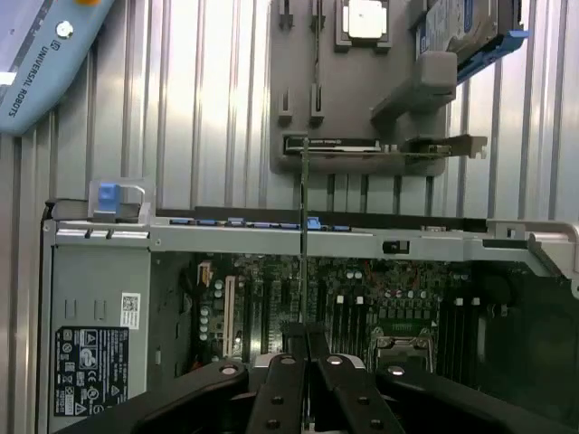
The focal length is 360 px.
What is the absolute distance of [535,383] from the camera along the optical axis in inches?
12.76

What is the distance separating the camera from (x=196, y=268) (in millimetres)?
379

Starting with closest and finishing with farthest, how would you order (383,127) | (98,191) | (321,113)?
(98,191), (321,113), (383,127)

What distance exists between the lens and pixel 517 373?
350 mm

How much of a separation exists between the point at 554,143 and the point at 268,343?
0.425 m

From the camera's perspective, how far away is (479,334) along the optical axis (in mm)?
413

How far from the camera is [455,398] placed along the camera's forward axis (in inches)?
3.36

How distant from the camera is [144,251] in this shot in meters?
0.247

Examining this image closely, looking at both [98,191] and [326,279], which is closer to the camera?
[98,191]

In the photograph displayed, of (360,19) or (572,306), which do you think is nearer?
(572,306)

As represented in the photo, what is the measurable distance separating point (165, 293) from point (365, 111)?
29.4 centimetres

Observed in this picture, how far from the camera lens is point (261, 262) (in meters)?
0.399

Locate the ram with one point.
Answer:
(304,225)

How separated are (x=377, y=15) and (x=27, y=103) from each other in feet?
1.271

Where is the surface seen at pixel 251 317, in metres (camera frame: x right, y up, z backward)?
(-0.042, -0.108, -0.398)

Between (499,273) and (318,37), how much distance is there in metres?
0.327

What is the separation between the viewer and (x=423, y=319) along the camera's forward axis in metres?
0.411

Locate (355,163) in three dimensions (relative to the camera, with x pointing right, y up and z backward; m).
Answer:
(0.078, 0.068, -0.416)
